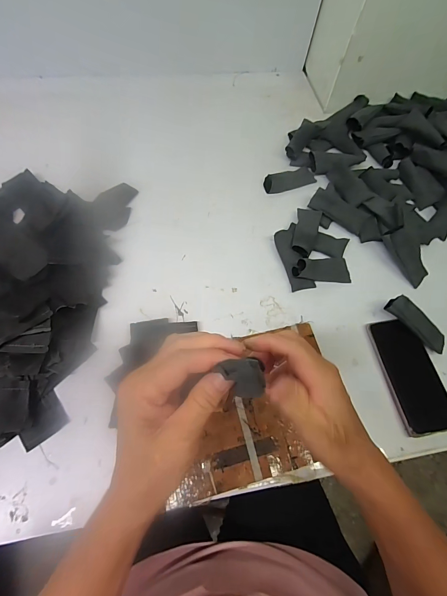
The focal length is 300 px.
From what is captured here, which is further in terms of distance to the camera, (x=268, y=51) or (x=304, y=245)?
(x=268, y=51)

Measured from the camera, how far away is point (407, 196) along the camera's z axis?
23.15 inches

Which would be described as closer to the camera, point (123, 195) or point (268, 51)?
point (123, 195)

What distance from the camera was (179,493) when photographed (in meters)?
0.348

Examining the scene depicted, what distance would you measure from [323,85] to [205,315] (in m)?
0.605

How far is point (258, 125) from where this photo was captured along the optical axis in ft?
2.104

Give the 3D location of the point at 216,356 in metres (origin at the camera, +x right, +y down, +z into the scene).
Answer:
(-0.004, 0.038, 0.193)

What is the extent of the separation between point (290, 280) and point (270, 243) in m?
0.079

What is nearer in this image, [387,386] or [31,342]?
[31,342]

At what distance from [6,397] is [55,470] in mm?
107

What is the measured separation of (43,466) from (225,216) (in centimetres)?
45.6

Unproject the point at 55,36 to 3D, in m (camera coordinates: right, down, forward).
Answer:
(-0.362, -0.564, 0.643)

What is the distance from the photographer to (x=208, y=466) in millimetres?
362

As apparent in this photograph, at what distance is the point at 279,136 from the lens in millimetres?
632

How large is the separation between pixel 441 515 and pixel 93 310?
1.302 meters

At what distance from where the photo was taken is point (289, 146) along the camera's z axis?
590 millimetres

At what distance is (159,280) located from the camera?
479mm

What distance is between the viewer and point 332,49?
2.094 feet

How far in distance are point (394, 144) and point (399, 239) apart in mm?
275

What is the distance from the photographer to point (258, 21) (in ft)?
2.288

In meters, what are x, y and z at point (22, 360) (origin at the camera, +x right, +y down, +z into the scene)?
(-0.253, 0.079, 0.375)

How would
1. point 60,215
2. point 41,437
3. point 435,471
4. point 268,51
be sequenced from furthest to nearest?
point 435,471
point 268,51
point 60,215
point 41,437

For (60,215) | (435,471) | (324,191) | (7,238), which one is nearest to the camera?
(7,238)
